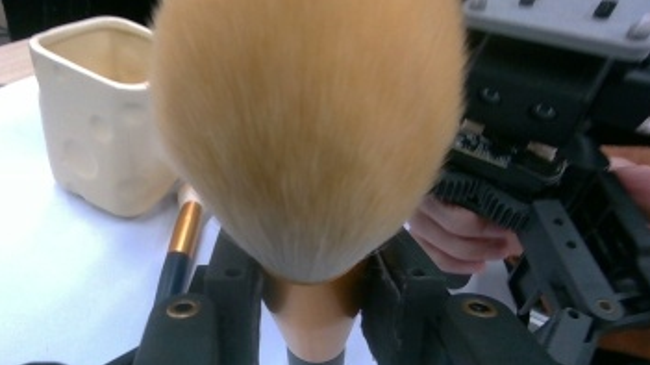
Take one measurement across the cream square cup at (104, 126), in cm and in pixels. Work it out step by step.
Real size ~ 13.2 cm
Edges: (87, 21), (120, 216)
Size in pixels = sqrt((120 - 87)**2 + (216 - 21)**2) = 198 px
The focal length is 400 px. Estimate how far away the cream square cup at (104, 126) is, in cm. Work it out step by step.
Depth = focal length * real size / size in pixels = 400 * 13.2 / 198 = 26.7 cm
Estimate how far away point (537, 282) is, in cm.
15.7
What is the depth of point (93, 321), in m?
0.24
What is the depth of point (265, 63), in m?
0.05
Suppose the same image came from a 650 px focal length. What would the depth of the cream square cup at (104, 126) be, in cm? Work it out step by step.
Depth = focal length * real size / size in pixels = 650 * 13.2 / 198 = 43.3 cm
